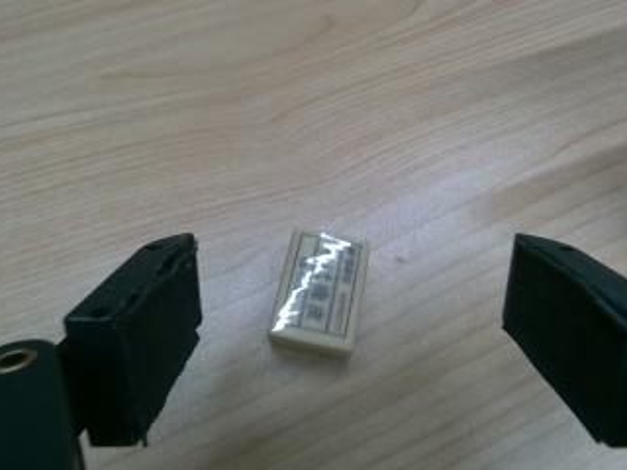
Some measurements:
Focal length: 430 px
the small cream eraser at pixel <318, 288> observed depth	11.3 cm.
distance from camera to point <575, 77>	17.0 cm.
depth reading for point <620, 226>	13.9 cm.
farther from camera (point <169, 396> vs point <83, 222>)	Point <83, 222>.
